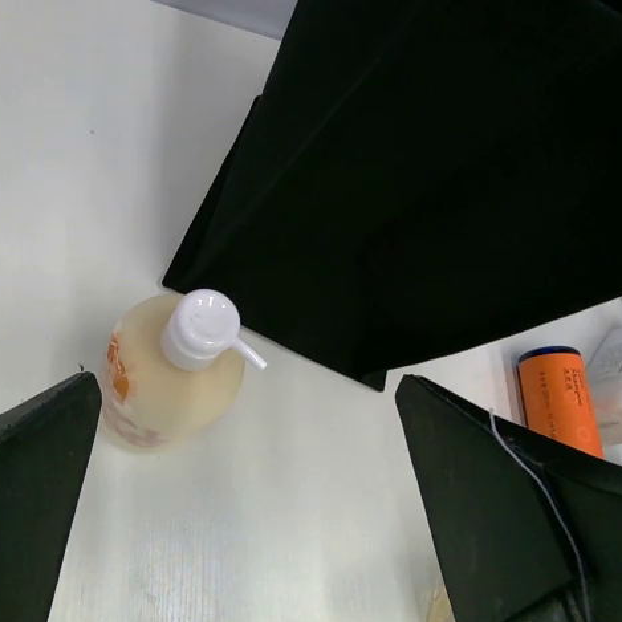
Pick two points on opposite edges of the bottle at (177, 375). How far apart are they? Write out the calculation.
Real size ≈ 7.2 cm
Edge pixels: (134, 308), (207, 422)
Size in pixels = √((207 - 134)² + (422 - 308)²) = 135 px
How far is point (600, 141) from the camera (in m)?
0.240
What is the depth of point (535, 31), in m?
0.211
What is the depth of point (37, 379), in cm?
35.4
